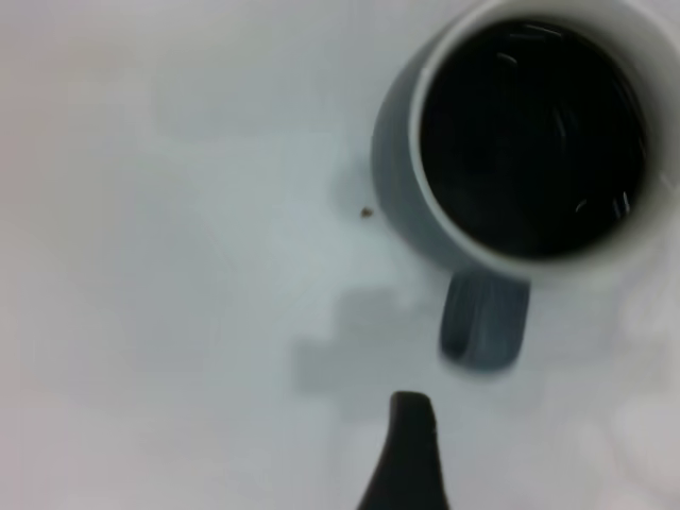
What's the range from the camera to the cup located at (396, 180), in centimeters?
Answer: I'd estimate 27.3 cm.
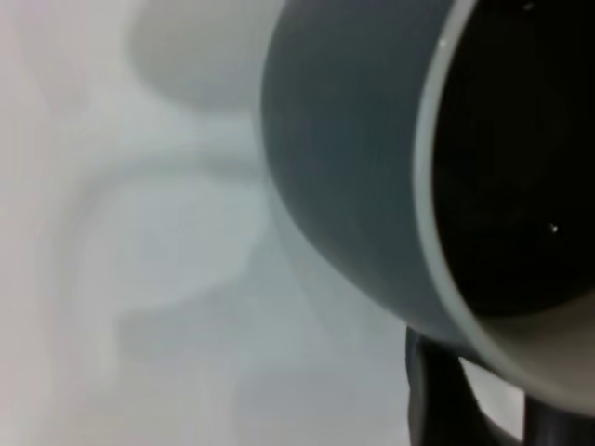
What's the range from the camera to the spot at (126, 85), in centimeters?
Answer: I'd estimate 15.7 cm.
